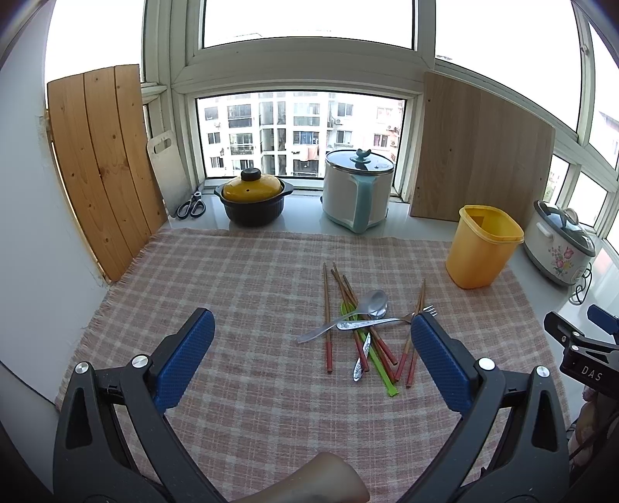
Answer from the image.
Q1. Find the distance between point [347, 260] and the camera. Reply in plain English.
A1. About 47.9 centimeters.

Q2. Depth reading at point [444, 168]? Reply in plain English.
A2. The camera is 55.2 centimeters from point [444, 168].

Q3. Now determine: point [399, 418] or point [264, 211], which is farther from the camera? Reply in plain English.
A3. It would be point [264, 211].

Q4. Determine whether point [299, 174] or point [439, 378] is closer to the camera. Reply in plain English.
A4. Point [439, 378] is nearer.

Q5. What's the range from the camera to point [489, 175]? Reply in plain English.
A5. I'd say 53.8 centimeters.

